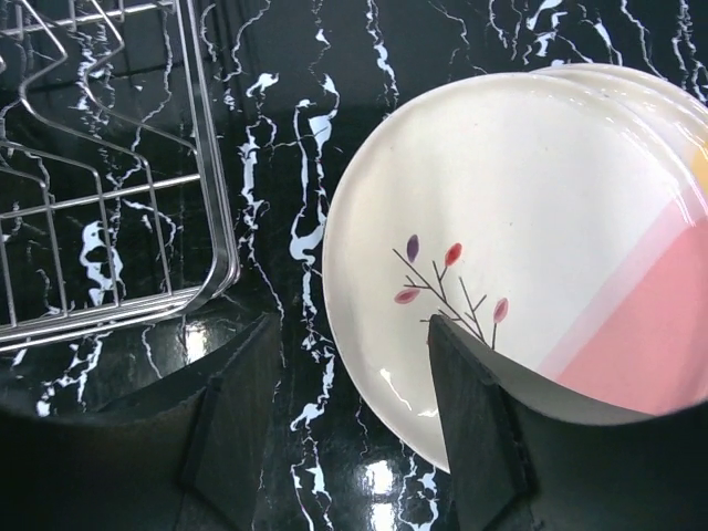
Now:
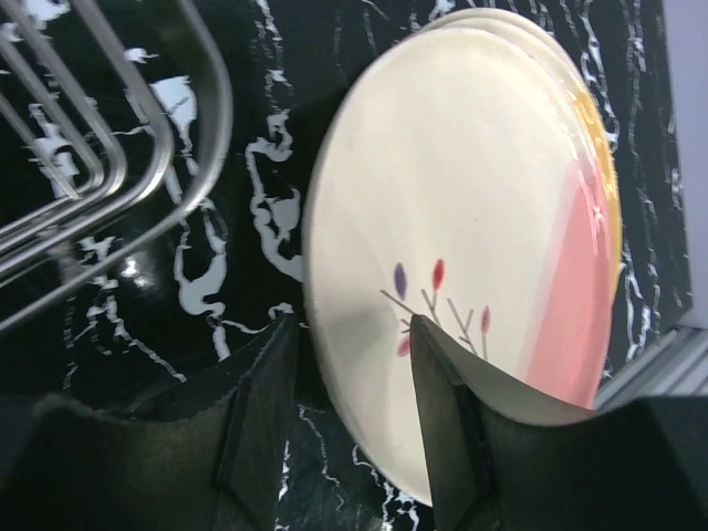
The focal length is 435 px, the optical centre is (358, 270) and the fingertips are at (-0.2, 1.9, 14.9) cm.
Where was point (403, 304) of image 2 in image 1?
[411, 265]
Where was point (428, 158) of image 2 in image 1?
[462, 165]
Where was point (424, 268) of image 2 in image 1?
[439, 245]
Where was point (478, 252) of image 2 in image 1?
[505, 249]
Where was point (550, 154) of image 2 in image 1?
[632, 186]
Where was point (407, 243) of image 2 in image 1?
[426, 224]
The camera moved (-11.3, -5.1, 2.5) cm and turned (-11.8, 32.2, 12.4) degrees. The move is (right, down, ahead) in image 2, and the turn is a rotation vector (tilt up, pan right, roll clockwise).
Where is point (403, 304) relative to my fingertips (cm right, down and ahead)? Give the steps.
In image 1: (411, 265)
Lens distortion: small
With the camera's turn undone = (411, 265) rotated by (11.8, -32.2, -12.4) degrees = (138, 184)
Parallax in x = 138 − 403 = -265 px
Pixels from centre = 138 − 358 = -220 px
Depth = (focal length × move right − pixels from centre × move ahead) / parallax = (435 × (-11.3) − (-220) × 2.5) / (-265) = (-4915.5 − (-550)) / (-265) = -4365.5 / (-265) = 16.5 cm
Right of the camera = (x − centre x) × depth / focal length = (403 − 358) × 16.5 / 435 = 1.7 cm
Down from the camera = (y − centre y) × depth / focal length = (304 − 270) × 16.5 / 435 = 1.3 cm
Offset = (right, down, depth) − fingertips = (1.7, 1.3, 16.5) − (-0.2, 1.9, 14.9) = (1.9, -0.6, 1.6) cm
Between the fingers? maybe
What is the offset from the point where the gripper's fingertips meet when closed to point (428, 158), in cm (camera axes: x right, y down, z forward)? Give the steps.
In image 1: (462, 165)
Lens distortion: small
With the camera's turn undone = (462, 165) rotated by (11.8, -32.2, -12.4) degrees = (169, 61)
Parallax in x = 169 − 428 = -259 px
Pixels from centre = 169 − 358 = -189 px
Depth = (focal length × move right − pixels from centre × move ahead) / parallax = (435 × (-11.3) − (-189) × 2.5) / (-259) = (-4915.5 − (-472.5)) / (-259) = -4443 / (-259) = 17.2 cm
Right of the camera = (x − centre x) × depth / focal length = (428 − 358) × 17.2 / 435 = 2.8 cm
Down from the camera = (y − centre y) × depth / focal length = (158 − 270) × 17.2 / 435 = -4.4 cm
Offset = (right, down, depth) − fingertips = (2.8, -4.4, 17.2) − (-0.2, 1.9, 14.9) = (3.0, -6.3, 2.3) cm
Between the fingers? no
